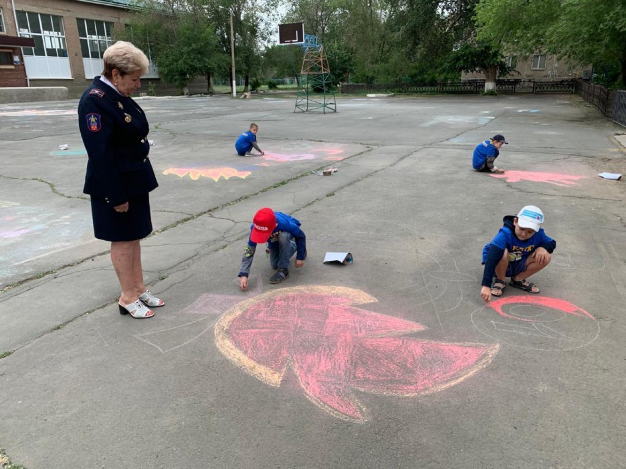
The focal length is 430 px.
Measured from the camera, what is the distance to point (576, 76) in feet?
140

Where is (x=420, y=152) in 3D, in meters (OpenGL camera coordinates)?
(2.61, 2.00, -10.47)

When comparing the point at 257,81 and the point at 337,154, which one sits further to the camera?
the point at 257,81

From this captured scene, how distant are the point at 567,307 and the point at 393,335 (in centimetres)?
147

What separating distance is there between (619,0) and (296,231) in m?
15.2

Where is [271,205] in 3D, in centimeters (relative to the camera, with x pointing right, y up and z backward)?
(-62, 43, -631)

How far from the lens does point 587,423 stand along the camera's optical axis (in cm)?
223

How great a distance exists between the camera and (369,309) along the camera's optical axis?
135 inches

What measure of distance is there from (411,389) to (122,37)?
48566 millimetres

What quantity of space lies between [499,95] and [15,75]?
41.2m

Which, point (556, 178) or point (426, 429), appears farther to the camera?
point (556, 178)

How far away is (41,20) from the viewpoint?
3859cm

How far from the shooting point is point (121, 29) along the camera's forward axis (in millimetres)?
44188

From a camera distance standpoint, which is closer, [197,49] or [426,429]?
[426,429]

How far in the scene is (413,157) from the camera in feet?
32.2

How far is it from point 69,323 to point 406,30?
39.9 meters

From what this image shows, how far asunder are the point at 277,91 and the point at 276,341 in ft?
183

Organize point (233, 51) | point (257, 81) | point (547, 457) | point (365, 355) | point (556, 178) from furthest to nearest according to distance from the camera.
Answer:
point (257, 81) → point (233, 51) → point (556, 178) → point (365, 355) → point (547, 457)

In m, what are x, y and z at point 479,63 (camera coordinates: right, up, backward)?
(13.98, 14.37, -36.06)

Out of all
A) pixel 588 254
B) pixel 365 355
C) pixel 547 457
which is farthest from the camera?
pixel 588 254

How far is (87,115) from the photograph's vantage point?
9.02 feet

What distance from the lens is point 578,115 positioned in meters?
19.1

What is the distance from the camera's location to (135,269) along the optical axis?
3.41 meters
